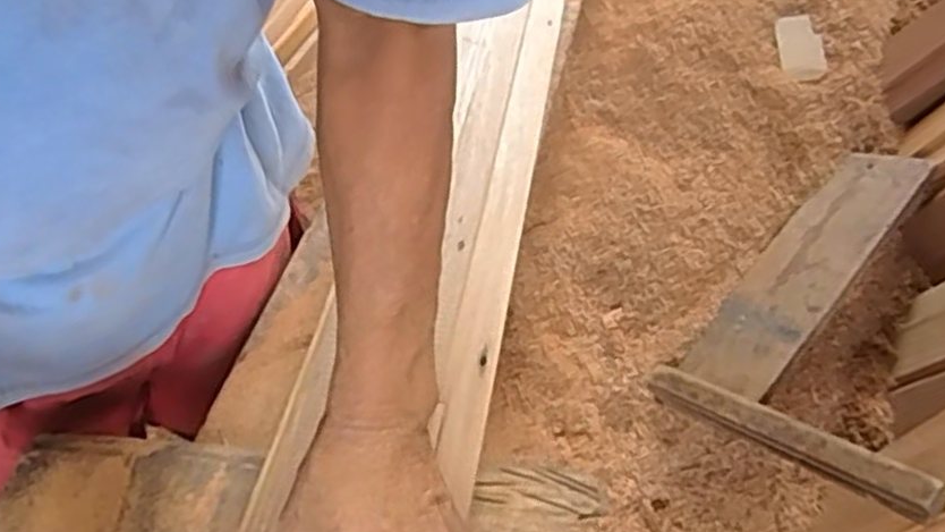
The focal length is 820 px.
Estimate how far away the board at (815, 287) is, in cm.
90.3
